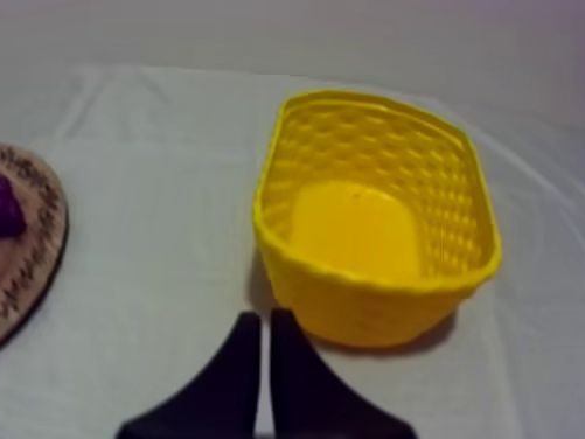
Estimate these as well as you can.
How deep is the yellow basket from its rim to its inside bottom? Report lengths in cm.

10.2 centimetres

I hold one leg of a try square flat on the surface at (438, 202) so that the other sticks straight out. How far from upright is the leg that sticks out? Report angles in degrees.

77 deg

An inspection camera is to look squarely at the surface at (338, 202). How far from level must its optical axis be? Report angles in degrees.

90 deg

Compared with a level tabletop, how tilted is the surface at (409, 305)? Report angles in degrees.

84 deg

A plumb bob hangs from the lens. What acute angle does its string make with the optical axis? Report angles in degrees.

44 deg

